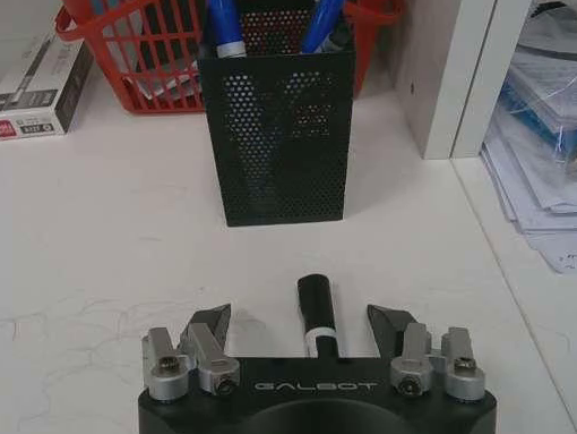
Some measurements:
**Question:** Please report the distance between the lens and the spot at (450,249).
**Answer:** 25.6 centimetres

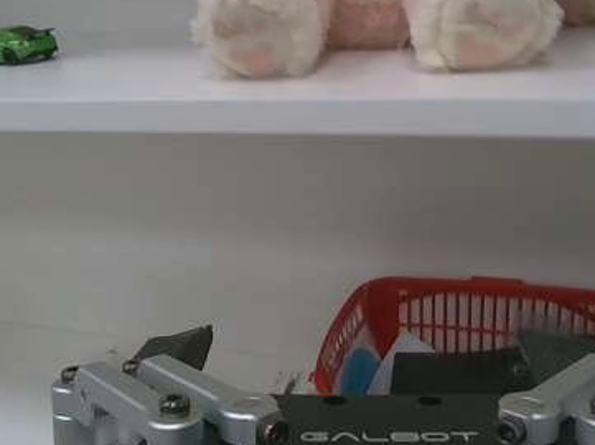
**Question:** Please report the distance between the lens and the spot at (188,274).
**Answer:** 68.8 centimetres

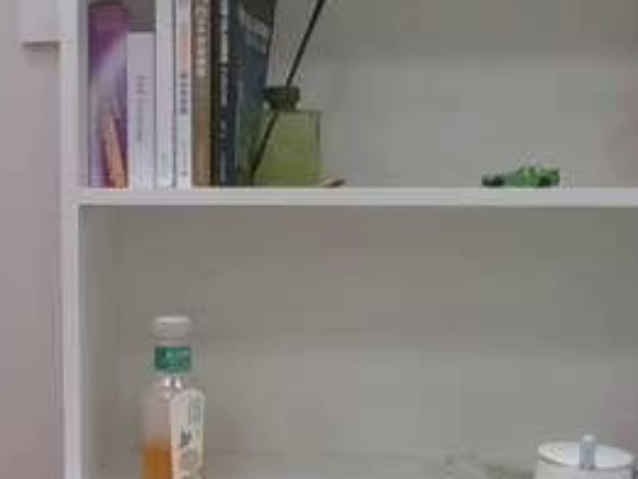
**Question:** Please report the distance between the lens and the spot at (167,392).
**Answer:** 102.2 centimetres

